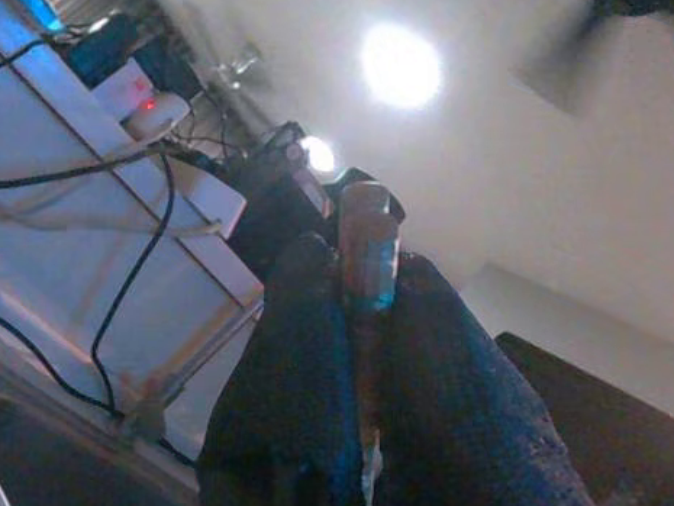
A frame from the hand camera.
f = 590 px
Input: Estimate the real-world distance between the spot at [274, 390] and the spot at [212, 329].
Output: The distance from the spot at [274, 390] to the spot at [212, 329] is 61.3 cm.
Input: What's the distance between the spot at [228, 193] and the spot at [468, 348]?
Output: The distance separating the spot at [228, 193] and the spot at [468, 348] is roughly 53.8 cm.
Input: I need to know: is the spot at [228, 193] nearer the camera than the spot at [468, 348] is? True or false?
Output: false
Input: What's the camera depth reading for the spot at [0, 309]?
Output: From the viewpoint of this photo, the spot at [0, 309] is 51.8 cm away.
